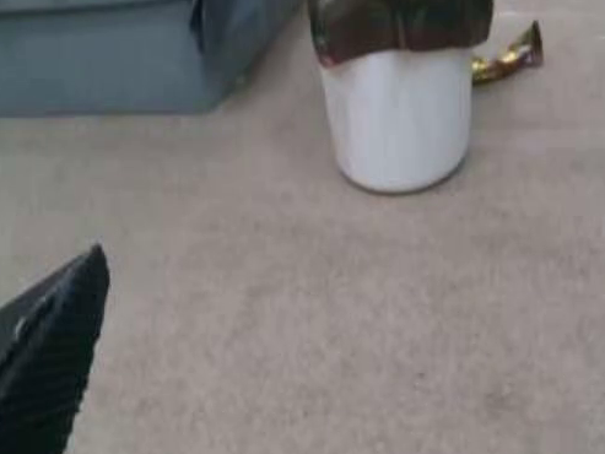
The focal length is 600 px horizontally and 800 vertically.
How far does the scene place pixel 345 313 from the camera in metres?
0.720

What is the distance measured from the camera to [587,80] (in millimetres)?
1023

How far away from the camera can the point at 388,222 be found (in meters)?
0.830

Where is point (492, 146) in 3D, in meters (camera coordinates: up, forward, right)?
(0.094, 0.925, 0.296)

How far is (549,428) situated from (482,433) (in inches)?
2.43

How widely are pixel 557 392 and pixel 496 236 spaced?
21.6 cm

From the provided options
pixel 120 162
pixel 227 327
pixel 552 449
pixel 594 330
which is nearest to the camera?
pixel 552 449

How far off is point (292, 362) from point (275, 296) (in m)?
0.100

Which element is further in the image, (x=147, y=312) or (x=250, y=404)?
(x=147, y=312)

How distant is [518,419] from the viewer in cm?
57.4

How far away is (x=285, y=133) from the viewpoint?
1.064 metres

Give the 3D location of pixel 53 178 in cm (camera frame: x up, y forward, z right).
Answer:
(6.6, 109.2, -45.5)

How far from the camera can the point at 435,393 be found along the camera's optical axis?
61.5cm

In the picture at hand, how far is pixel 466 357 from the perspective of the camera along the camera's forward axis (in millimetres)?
639

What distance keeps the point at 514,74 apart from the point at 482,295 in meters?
0.497

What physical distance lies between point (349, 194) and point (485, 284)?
25.2 centimetres

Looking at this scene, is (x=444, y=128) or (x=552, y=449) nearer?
(x=552, y=449)

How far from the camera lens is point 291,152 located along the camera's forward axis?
3.315ft

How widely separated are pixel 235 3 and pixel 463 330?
66.2 cm

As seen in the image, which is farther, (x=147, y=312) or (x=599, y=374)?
(x=147, y=312)

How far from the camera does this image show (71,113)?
1288 millimetres

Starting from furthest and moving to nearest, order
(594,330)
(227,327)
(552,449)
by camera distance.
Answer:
1. (227,327)
2. (594,330)
3. (552,449)

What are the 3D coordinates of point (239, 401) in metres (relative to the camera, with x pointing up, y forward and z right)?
(-0.143, 0.651, -0.068)
